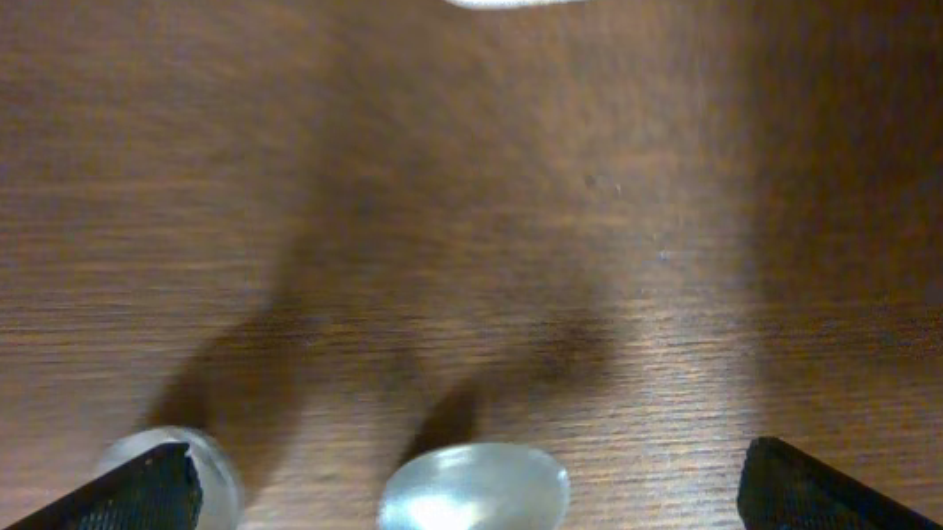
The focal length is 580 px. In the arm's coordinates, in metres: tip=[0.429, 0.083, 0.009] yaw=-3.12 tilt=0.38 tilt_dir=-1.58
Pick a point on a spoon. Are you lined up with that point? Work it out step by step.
Spoon: pixel (477, 498)
Where the gripper would land: (467, 444)
Error right in the picture ≈ 0.002 m
Error up in the picture ≈ -0.010 m
Picture right, in the arm's axes = (cos(yaw), sin(yaw)) = (cos(-3.12), sin(-3.12)) = (-1.000, -0.022)
Picture up, in the arm's axes = (-sin(yaw), cos(yaw)) = (0.022, -1.000)
Move = error right × picture right + error up × picture up = 0.002 × (-1.000, -0.022) + (-0.010) × (0.022, -1.000) = (-0.002, 0.010) m
Goal = tip + move = (0.429, 0.083) + (-0.002, 0.010) = (0.427, 0.093) m
Distance to move = √((-0.002)² + 0.010²) = 0.010 m
Lined up (within 0.02 m)? 0.010 < 0.02, so yes
